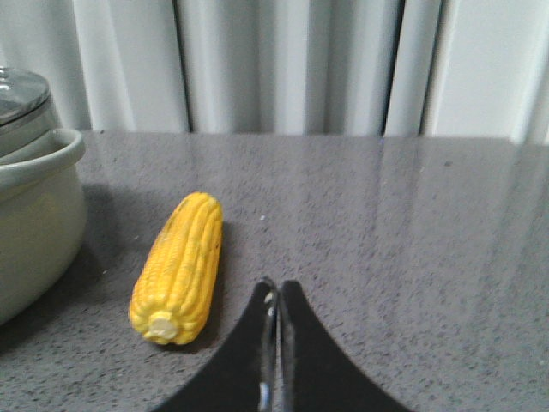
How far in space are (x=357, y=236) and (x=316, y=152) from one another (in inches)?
8.22

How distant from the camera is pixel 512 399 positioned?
245mm

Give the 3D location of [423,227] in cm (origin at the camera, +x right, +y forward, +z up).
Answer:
(14.1, 40.9, -2.9)

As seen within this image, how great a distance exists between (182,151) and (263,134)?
0.13 meters

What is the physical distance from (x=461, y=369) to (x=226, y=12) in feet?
1.67

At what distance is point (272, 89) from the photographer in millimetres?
640

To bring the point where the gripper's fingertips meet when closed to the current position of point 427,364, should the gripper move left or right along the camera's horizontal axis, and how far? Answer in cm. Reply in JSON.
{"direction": "right", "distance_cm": 9.4}

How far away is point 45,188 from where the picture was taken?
11.14 inches

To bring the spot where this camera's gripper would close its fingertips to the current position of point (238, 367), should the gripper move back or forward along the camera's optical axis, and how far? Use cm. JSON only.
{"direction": "back", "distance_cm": 4.3}

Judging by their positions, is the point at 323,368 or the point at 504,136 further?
the point at 504,136

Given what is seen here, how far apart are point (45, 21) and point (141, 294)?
1.680 ft

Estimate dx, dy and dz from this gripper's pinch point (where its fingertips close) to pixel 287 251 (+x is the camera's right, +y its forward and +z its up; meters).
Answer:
(0.008, 0.255, -0.017)

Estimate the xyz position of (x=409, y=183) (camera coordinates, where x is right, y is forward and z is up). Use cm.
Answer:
(15.5, 49.5, 1.6)

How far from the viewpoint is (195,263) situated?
28.4 cm

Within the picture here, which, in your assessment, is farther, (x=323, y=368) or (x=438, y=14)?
(x=438, y=14)

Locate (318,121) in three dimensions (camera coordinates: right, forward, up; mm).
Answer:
(63, 650, 117)

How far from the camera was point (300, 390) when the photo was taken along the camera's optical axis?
67mm

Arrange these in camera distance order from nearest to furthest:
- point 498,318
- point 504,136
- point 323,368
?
point 323,368 → point 498,318 → point 504,136

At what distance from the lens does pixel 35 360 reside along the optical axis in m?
0.27

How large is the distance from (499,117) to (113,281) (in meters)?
0.57

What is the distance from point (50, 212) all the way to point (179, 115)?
372 millimetres

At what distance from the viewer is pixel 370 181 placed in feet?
1.63

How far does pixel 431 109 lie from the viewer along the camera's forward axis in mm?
628

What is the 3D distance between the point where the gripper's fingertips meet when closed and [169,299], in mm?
155

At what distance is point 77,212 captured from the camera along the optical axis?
0.33m

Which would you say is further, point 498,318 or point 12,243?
point 498,318

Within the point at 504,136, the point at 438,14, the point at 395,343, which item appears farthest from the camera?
the point at 504,136
